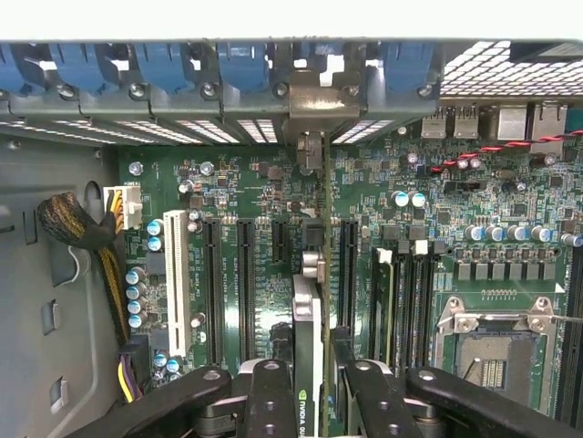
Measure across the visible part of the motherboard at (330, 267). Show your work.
True span: about 27.5 cm
Edge pixels: (126, 259), (571, 277)
Span in the image = sqrt((571 - 126)^2 + (277 - 259)^2) = 445 px
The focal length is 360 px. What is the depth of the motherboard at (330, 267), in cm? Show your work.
Distance from the camera = focal length * true span / span in the image = 360 * 27.5 / 445 = 22.2 cm
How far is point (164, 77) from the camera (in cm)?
9.0
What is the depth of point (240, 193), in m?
0.21
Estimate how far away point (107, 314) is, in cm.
21.1
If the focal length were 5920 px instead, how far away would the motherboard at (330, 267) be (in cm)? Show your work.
Distance from the camera = focal length * true span / span in the image = 5920 * 27.5 / 445 = 365.8 cm
